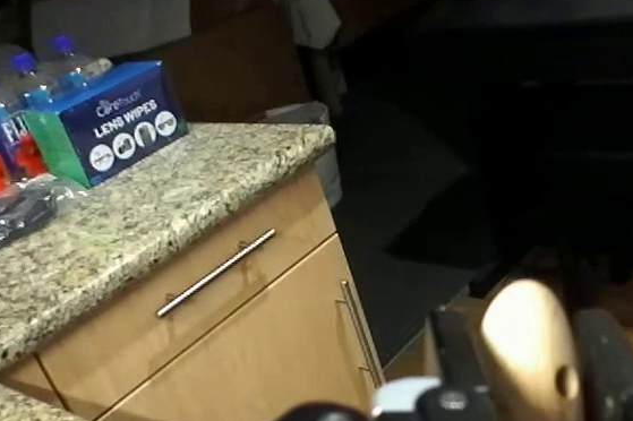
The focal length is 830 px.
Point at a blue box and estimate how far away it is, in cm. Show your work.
Location: (108, 122)
Opposite edges: (43, 156), (171, 94)
Span in pixels = √((171 - 43)² + (156 - 94)²) = 142 px
Physical span ≈ 20.1 cm
Distance = focal length · physical span / span in pixels = 830 · 20.1 / 142 = 117.5 cm
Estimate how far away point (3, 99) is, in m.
1.199
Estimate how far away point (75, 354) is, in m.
0.915
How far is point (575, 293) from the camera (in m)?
1.915
